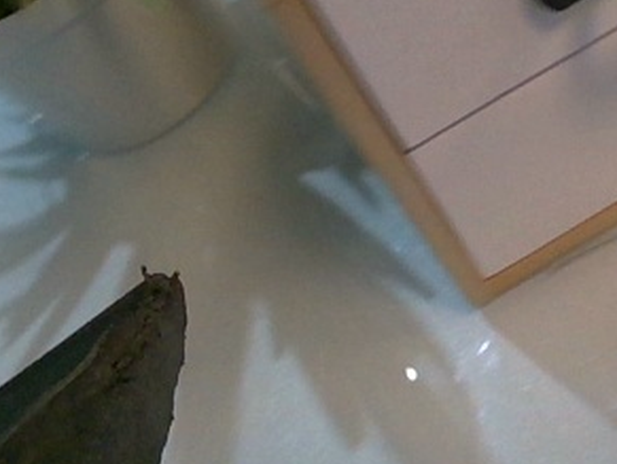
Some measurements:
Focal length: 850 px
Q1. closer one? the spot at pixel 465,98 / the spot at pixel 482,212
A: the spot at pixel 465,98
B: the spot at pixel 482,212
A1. A

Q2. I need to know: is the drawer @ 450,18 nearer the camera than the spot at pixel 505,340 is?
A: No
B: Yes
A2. B

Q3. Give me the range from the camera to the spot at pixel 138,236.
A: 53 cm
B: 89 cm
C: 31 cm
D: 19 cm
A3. A

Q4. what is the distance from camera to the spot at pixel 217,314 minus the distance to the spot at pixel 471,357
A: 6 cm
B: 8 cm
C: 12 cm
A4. B

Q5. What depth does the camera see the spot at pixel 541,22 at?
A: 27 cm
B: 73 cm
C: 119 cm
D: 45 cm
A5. A

